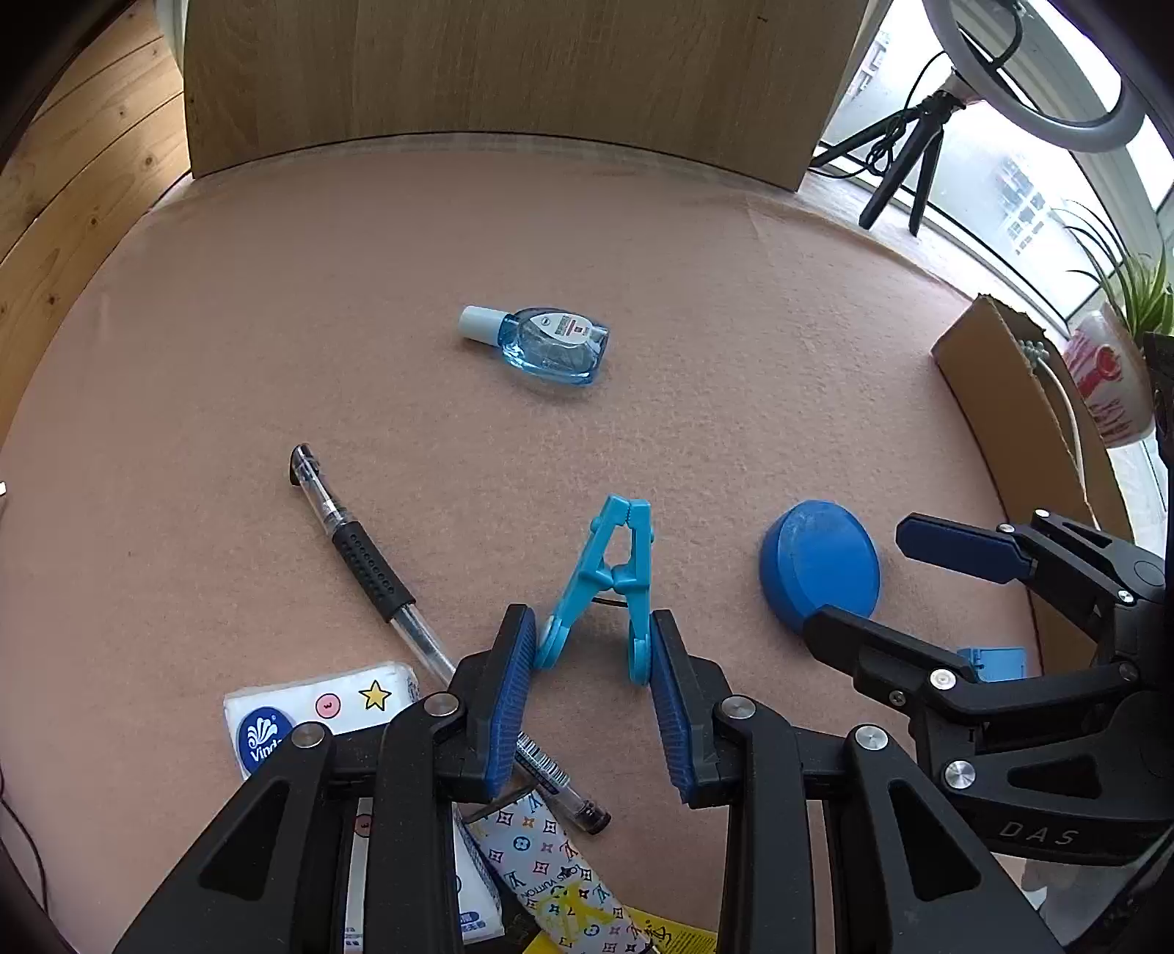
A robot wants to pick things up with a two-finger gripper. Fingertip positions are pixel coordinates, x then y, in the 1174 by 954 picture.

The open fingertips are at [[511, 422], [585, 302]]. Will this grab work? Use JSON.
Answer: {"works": true}

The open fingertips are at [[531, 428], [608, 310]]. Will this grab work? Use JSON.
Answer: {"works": true}

